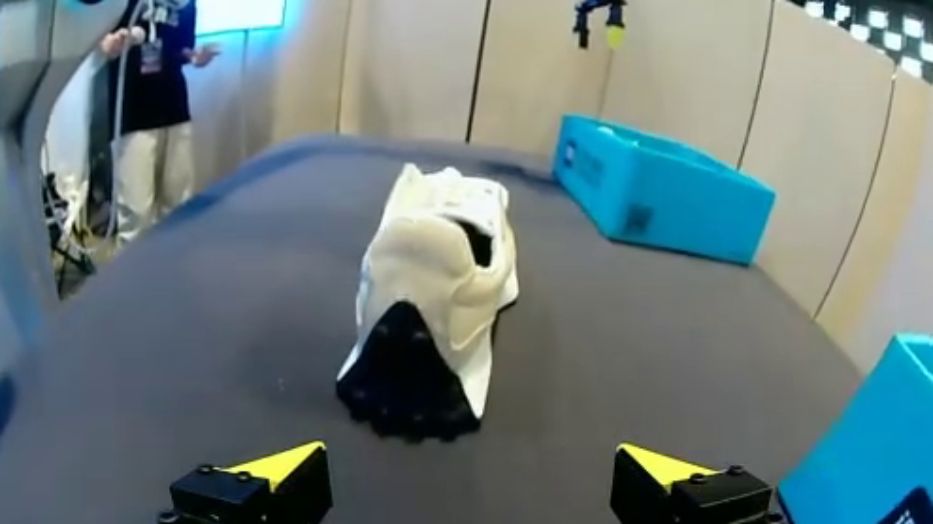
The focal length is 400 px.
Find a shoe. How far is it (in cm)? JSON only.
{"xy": [440, 276], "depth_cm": 18.4}
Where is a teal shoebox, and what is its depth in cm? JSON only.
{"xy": [649, 191], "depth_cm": 49.9}
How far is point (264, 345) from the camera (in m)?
0.26
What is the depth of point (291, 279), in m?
0.34
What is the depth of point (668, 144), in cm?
79.9
